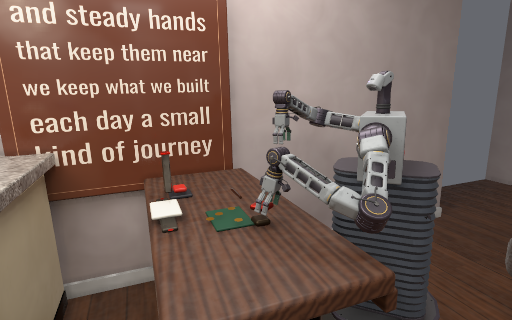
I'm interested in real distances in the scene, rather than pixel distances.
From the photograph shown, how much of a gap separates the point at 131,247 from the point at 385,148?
6.010 feet

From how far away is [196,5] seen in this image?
1.96m

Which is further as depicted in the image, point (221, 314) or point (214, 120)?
point (214, 120)

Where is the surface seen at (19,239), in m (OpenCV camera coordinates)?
(-1.069, 0.359, 1.394)

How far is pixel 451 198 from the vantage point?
3.79 m

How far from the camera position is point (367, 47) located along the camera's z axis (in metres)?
2.57

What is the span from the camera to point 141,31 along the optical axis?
73.80 inches

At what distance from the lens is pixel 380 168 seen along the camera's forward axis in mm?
1119

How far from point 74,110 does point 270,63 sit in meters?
1.34

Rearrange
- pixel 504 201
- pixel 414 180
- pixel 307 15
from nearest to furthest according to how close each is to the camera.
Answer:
pixel 414 180 → pixel 307 15 → pixel 504 201

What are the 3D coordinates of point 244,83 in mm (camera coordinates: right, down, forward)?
(-84, -557, 2246)

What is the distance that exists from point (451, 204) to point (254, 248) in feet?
11.12

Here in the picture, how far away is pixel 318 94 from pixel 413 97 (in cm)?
102.1

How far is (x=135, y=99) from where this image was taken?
193.5 cm

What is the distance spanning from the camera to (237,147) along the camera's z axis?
232.2cm

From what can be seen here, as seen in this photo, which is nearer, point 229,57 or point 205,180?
point 205,180

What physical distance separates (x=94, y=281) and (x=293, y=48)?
2.18 meters

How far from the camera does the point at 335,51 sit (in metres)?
2.46

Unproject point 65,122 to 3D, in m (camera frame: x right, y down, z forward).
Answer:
(-1.126, -0.222, 1.822)

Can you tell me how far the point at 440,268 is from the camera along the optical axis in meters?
2.32

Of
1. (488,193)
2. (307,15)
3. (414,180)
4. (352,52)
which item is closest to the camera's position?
(414,180)

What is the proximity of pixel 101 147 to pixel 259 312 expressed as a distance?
155.9 cm

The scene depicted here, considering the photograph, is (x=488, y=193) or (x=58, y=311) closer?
(x=58, y=311)
